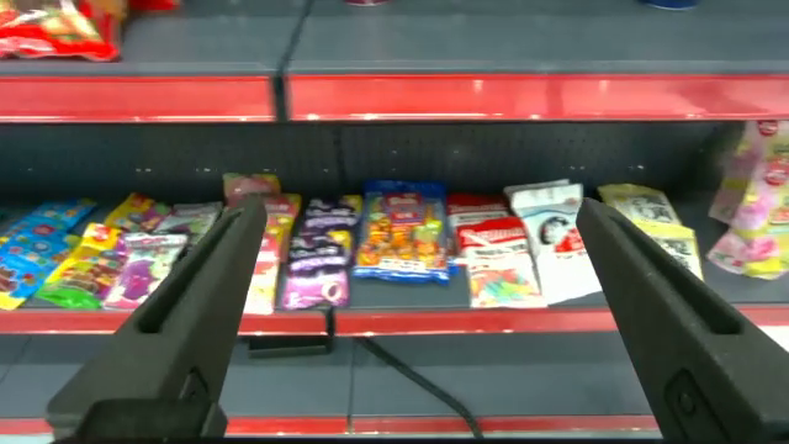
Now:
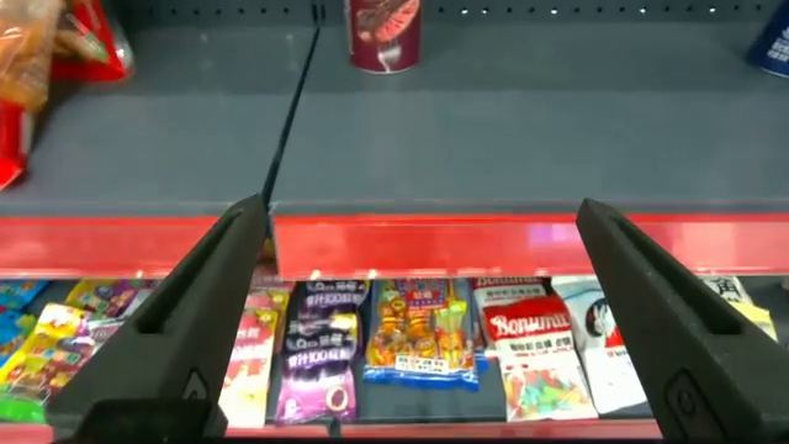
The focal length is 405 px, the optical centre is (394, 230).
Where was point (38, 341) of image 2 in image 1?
[84, 251]
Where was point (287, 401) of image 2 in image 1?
[291, 293]
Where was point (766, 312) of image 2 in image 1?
[691, 231]
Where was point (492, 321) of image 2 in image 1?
[461, 233]
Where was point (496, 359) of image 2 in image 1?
[464, 265]
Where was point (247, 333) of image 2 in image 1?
hidden
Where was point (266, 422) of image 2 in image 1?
[275, 310]
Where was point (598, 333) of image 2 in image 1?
[548, 242]
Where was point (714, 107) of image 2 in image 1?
[601, 24]
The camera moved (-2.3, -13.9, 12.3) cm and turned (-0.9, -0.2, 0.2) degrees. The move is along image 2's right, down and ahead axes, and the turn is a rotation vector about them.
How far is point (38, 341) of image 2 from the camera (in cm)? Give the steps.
Match in image 1: (84, 251)
Lens distortion: small
Without the rotation = (84, 251) rotated by (0.9, 0.2, -0.2) degrees = (87, 246)
Parallax in y = 246 - 341 = -95 px
Pixels from centre = 246 - 230 = 16 px
Depth = (focal length * move down - pixels from centre * move ahead) / parallax = (405 * (-13.9) - 16 * 12.3) / (-95) = (-5629.5 - 196.8) / (-95) = -5826.3 / (-95) = 61.3 cm
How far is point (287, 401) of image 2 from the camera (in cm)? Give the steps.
Match in image 1: (291, 293)
Lens distortion: small
Without the rotation = (291, 293) rotated by (0.9, 0.2, -0.2) degrees = (293, 287)
Parallax in y = 287 - 401 = -114 px
Pixels from centre = 287 - 230 = 57 px
Depth = (focal length * move down - pixels from centre * move ahead) / parallax = (405 * (-13.9) - 57 * 12.3) / (-114) = (-5629.5 - 701.1) / (-114) = -6330.6 / (-114) = 55.5 cm
